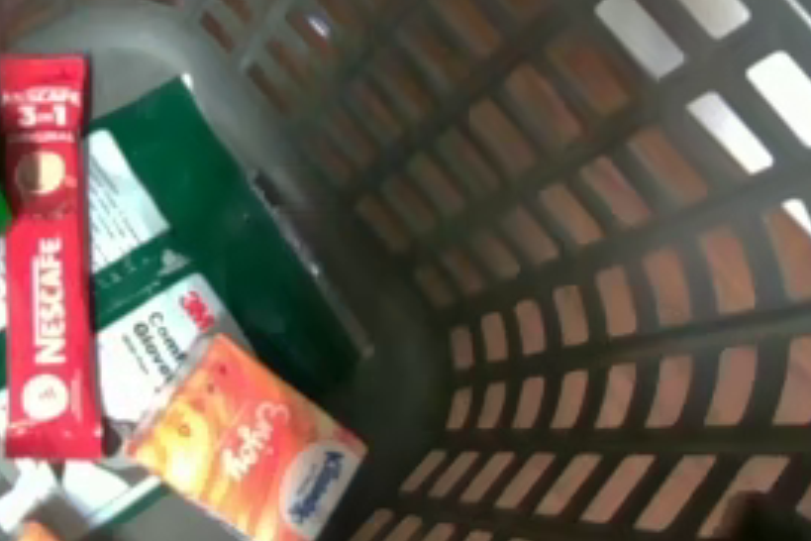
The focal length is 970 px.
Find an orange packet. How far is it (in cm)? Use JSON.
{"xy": [242, 444], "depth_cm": 34.3}
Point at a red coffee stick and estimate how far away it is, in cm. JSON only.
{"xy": [37, 81], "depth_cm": 38.2}
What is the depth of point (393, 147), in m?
0.359
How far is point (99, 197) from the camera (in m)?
0.380
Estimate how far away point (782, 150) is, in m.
0.240
